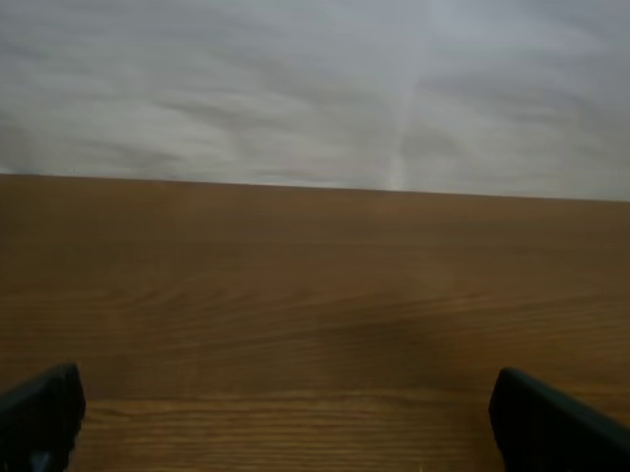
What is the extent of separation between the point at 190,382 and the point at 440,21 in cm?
53.0

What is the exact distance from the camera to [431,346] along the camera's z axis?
37.8 centimetres

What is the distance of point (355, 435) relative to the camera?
0.288 meters

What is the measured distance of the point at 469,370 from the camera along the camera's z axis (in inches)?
14.13

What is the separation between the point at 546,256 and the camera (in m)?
0.558

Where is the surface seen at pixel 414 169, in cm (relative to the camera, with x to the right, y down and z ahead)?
(15.2, -10.3, 67.1)

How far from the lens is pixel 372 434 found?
29.1 centimetres

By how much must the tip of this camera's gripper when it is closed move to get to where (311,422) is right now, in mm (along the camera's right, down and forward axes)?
(5, 93, 195)

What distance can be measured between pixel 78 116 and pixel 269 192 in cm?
27.6

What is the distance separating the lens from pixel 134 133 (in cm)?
56.4

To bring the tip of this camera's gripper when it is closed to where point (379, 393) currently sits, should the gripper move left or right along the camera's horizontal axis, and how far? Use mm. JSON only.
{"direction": "right", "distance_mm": 56}

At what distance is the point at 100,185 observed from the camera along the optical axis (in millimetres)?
562

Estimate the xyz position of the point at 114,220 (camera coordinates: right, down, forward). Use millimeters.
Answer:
(-237, -18, 487)

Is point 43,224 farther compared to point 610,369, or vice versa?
point 43,224

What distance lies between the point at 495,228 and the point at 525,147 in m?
0.167

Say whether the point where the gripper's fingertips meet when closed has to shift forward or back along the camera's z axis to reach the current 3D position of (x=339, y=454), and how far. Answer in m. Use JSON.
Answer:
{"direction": "forward", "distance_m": 0.178}

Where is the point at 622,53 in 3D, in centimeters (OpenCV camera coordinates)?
(43.3, -25.8, 62.9)

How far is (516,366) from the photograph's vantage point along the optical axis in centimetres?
37.2

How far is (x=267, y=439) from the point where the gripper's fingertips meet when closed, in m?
0.205

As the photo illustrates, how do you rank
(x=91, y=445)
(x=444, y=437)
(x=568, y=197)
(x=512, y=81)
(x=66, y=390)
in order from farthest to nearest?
(x=568, y=197) > (x=512, y=81) > (x=444, y=437) > (x=91, y=445) > (x=66, y=390)

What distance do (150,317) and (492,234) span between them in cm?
45.6

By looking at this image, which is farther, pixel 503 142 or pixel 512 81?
pixel 503 142

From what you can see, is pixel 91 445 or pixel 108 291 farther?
pixel 108 291

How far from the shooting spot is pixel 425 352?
370 millimetres

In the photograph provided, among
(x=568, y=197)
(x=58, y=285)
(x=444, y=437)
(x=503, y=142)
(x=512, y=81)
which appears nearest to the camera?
(x=444, y=437)

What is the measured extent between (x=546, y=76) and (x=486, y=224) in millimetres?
230

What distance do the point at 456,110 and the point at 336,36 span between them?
20.9cm
